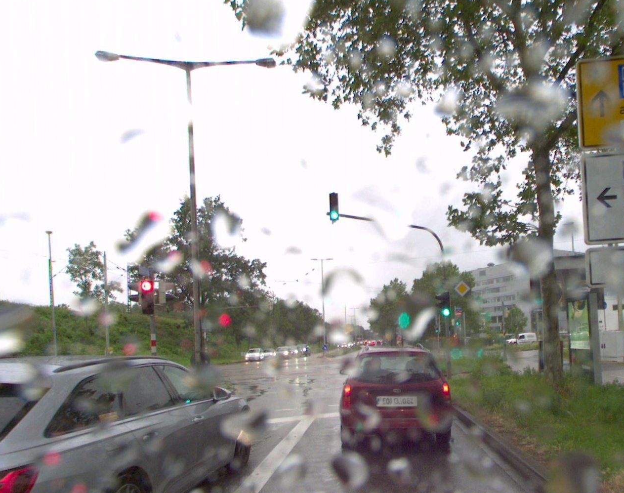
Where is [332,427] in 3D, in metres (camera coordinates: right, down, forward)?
(0.28, 2.38, 6.14)

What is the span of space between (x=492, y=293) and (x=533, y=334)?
2.57ft

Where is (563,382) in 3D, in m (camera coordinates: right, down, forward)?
(5.00, 2.60, 8.69)

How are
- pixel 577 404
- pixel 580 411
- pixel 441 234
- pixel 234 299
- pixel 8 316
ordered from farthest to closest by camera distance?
pixel 234 299
pixel 8 316
pixel 441 234
pixel 577 404
pixel 580 411

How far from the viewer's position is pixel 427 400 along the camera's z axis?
6106mm

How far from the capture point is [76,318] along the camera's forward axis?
52638 millimetres

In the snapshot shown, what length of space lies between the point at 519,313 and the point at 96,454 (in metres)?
5.36

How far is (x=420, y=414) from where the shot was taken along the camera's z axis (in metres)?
6.08

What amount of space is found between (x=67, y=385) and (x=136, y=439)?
0.60m

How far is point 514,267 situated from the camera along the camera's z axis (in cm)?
629

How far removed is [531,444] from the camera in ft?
18.5

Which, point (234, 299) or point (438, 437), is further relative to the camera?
point (234, 299)

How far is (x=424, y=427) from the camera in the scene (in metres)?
6.00

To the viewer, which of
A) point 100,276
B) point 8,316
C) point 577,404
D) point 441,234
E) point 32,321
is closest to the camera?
point 577,404

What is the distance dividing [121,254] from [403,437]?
62.3 meters

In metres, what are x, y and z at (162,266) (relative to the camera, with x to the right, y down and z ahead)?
(-17.24, 2.59, 59.78)

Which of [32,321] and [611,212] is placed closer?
[611,212]

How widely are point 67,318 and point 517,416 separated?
5151 centimetres

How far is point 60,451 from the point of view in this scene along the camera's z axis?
8.80 ft

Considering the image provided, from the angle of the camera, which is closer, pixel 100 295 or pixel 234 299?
pixel 100 295

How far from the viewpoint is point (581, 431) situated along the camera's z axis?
5.57m

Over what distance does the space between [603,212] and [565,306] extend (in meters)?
1.26

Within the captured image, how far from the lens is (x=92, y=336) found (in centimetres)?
4939
